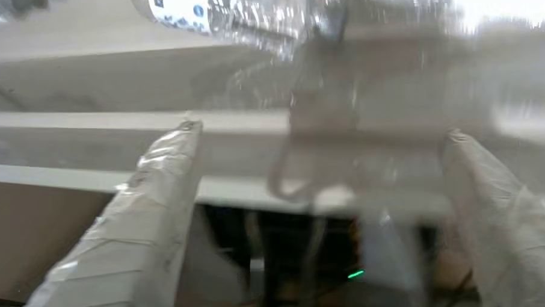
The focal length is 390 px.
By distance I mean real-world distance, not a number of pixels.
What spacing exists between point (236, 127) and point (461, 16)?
19.1cm

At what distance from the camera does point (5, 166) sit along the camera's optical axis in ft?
1.055

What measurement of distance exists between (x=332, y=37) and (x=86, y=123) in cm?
22.0

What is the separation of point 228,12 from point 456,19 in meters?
0.182

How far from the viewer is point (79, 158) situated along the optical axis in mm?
307

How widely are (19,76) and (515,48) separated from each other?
1.981 ft

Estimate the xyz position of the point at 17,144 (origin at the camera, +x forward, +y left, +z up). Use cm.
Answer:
(34.3, 22.0, 0.7)

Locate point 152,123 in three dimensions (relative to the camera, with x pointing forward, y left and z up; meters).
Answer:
(0.308, 0.093, 0.024)

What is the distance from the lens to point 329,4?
0.319 m

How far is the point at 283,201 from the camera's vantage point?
0.215m

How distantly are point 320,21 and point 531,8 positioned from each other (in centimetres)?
15.5

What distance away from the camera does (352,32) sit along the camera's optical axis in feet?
1.076

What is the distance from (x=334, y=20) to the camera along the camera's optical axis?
32.2 cm

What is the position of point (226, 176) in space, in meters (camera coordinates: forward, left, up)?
(0.237, 0.028, -0.014)

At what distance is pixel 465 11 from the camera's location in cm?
28.6

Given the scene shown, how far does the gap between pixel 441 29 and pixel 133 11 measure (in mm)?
317

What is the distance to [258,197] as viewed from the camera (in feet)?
0.725

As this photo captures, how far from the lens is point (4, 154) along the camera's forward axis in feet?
1.100
